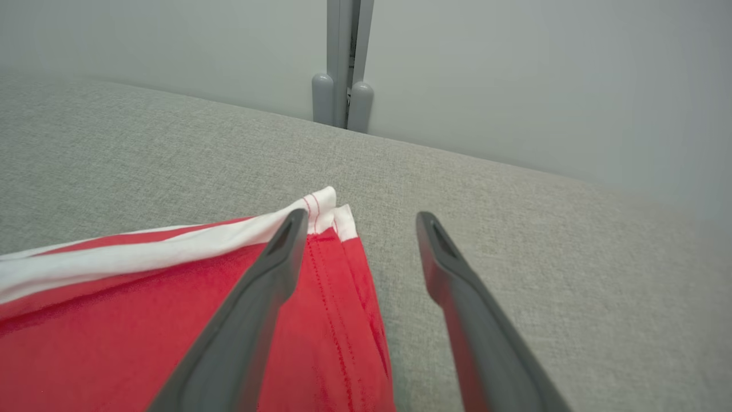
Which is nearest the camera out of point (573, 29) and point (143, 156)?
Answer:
point (143, 156)
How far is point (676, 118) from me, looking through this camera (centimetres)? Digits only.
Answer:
39.7
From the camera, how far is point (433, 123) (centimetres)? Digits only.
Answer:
50.6
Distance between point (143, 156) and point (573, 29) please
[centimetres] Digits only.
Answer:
48.5
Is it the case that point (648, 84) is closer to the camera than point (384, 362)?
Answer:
No
